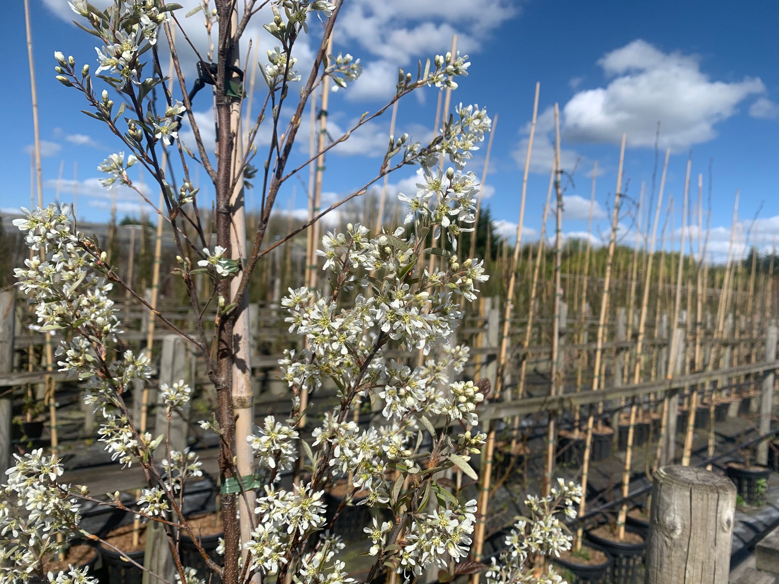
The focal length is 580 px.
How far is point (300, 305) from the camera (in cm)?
105.3
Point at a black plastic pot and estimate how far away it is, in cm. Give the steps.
Pixel: (750, 483)
Edge pixels: (730, 464), (765, 503)
Size in pixels = sqrt((765 - 730)^2 + (503 - 464)^2) = 52 px
Real size ≈ 32.0 cm
Distance = focal length * real size / size in pixels = 580 * 32.0 / 52 = 356.9 cm
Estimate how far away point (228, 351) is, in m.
1.087
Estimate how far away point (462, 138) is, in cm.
111.5
